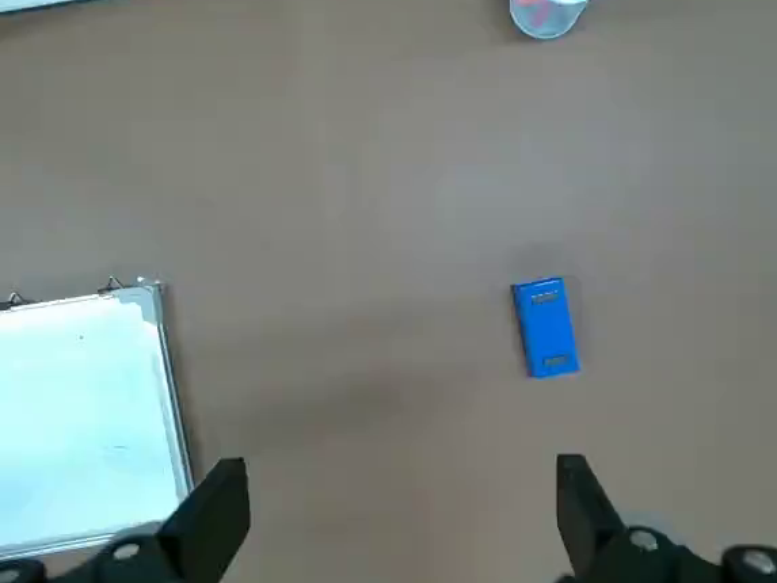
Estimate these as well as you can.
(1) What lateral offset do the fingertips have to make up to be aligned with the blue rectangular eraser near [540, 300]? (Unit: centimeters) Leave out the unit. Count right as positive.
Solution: 12.3
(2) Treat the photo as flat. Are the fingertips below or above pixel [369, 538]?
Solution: above
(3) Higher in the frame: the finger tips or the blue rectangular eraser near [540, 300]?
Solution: the blue rectangular eraser near [540, 300]
